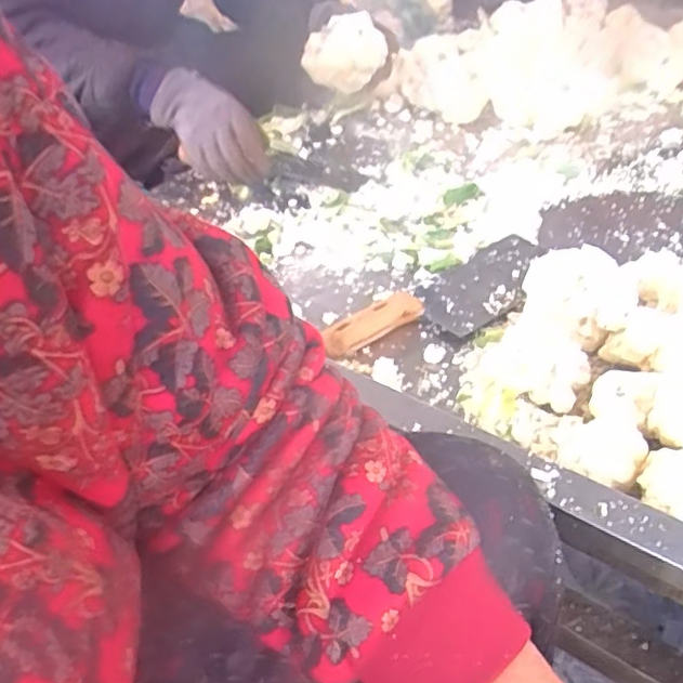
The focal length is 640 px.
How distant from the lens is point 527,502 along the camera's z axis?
34.6 centimetres

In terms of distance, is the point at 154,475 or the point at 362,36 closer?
the point at 154,475

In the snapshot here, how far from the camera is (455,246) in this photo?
721mm

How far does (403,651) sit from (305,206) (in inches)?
26.42

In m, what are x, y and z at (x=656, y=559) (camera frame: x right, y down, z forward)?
(0.186, 0.129, 0.358)

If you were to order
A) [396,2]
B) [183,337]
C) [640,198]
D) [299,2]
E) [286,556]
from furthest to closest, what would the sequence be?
[396,2] → [299,2] → [640,198] → [286,556] → [183,337]

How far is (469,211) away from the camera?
0.77m

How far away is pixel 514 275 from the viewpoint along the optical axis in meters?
0.68

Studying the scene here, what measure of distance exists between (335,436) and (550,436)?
10.44 inches

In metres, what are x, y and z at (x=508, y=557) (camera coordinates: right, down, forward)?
(0.088, 0.114, 0.327)

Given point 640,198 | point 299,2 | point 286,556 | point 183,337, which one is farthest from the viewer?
point 299,2

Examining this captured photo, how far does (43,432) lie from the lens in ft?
0.63

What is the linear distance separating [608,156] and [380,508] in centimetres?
76.1

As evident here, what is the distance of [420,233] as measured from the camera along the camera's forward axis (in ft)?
2.48

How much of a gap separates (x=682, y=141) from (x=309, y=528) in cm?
88.1

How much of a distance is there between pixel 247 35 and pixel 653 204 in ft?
2.43

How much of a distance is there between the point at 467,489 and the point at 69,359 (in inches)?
8.72

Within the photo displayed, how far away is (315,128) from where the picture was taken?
1023mm

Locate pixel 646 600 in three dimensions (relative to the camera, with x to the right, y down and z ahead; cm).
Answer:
(33.5, 28.5, 66.6)

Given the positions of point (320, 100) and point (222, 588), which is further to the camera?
point (320, 100)

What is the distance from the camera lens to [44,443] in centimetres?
19.4

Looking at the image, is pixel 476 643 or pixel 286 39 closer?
pixel 476 643

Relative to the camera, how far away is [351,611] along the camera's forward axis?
0.851ft
